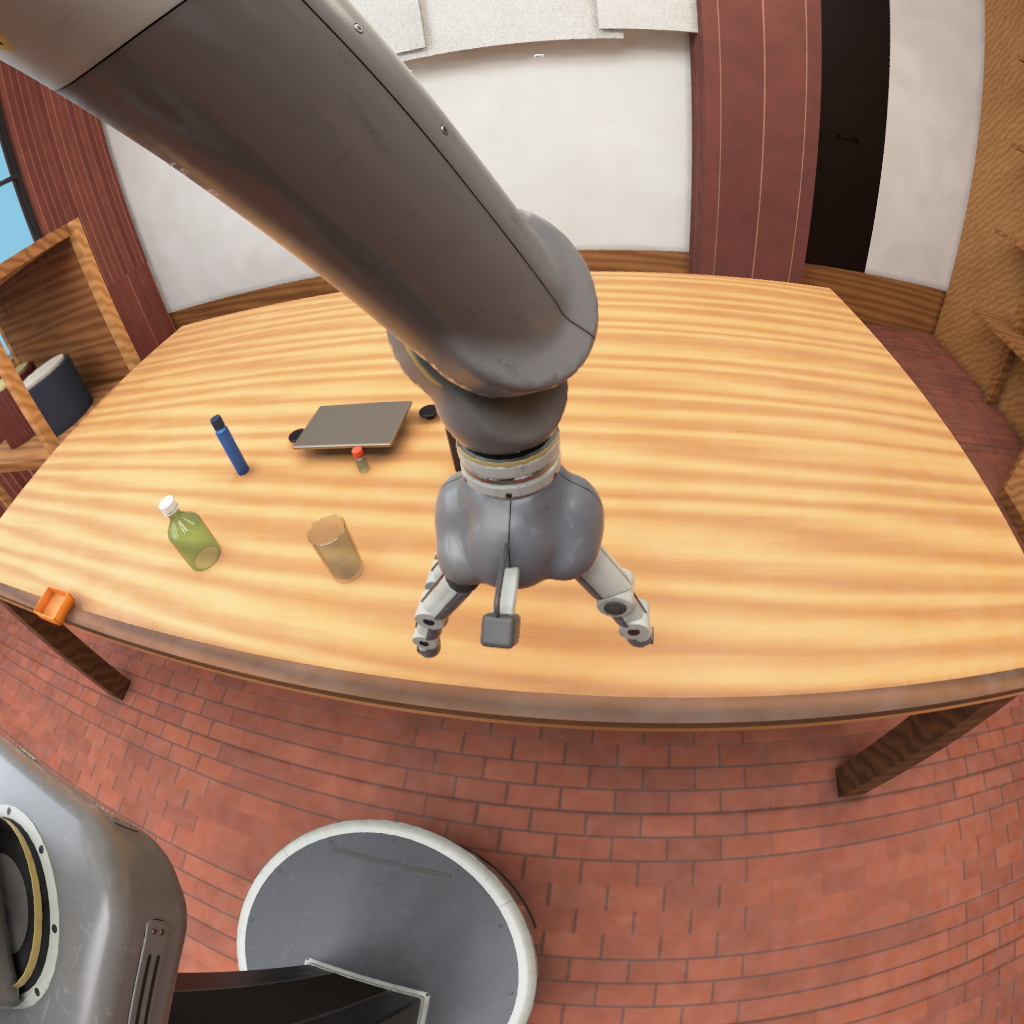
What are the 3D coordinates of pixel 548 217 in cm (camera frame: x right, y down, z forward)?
(21.2, -170.7, 256.0)

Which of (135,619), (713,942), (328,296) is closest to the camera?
(135,619)

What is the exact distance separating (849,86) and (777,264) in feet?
4.106

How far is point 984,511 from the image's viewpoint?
1.970 ft

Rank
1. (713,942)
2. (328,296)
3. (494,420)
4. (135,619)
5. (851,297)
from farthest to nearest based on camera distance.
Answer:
(851,297) → (328,296) → (713,942) → (135,619) → (494,420)

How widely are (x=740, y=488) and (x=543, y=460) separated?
1.788ft

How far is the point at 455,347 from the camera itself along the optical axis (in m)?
0.190

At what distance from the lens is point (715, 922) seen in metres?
0.784

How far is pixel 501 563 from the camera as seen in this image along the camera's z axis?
0.273m

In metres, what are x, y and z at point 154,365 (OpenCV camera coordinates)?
(-1.259, -0.516, 1.402)

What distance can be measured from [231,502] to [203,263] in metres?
3.299

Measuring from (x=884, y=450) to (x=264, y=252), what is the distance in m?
3.604

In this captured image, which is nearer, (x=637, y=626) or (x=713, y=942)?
(x=637, y=626)

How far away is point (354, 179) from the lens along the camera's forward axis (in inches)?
4.51

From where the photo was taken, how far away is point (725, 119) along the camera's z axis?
1716 mm

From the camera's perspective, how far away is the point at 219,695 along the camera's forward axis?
51.52 inches

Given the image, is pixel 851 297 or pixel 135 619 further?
pixel 851 297

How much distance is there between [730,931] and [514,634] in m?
1.111

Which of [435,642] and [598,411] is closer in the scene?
[435,642]

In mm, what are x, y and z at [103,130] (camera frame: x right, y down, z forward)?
(-3006, -2807, 2019)

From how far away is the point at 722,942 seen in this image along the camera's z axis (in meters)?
0.746

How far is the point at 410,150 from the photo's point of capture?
11.8 cm

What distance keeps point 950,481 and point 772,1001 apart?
114.9cm
